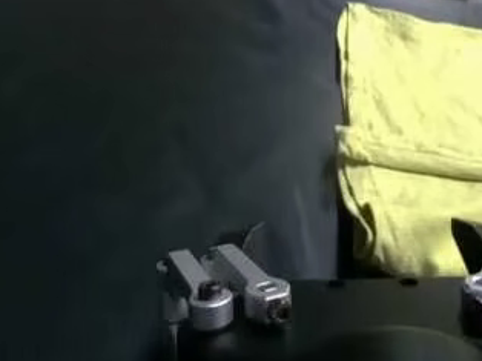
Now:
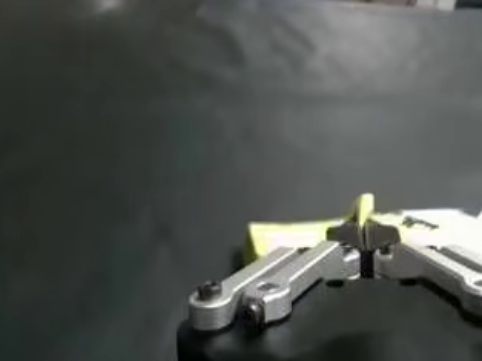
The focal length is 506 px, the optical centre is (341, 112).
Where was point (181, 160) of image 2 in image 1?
[208, 89]
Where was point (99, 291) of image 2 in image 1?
[107, 177]
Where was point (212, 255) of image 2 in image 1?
[225, 165]
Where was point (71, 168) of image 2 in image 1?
[100, 82]
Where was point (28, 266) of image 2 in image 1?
[43, 149]
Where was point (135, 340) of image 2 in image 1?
[136, 221]
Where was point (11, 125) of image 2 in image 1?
[51, 44]
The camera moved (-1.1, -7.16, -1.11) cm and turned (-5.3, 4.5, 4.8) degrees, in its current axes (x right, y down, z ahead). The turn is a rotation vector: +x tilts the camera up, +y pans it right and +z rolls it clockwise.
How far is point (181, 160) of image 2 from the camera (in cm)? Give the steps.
In image 1: (208, 89)
Lens distortion: small
Corrected for the turn = (208, 89) rotated by (5.3, -4.5, -4.8) degrees = (160, 54)
Shift in y = 54 - 160 = -106 px
Pixels from centre = 54 - 112 = -58 px
Depth = (focal length * move down - pixels from centre * move ahead) / shift = (506 * (-7.16) - (-58) * (-1.11)) / (-106) = (-3622.96 - 64.38) / (-106) = -3687.34 / (-106) = 34.8 cm
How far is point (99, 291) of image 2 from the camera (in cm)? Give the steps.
In image 1: (107, 177)
Lens distortion: small
Corrected for the turn = (107, 177) rotated by (5.3, -4.5, -4.8) degrees = (64, 153)
Shift in y = 153 - 291 = -138 px
Pixels from centre = 153 - 112 = 41 px
Depth = (focal length * move down - pixels from centre * move ahead) / shift = (506 * (-7.16) - 41 * (-1.11)) / (-138) = (-3622.96 - (-45.51)) / (-138) = -3577.45 / (-138) = 25.9 cm
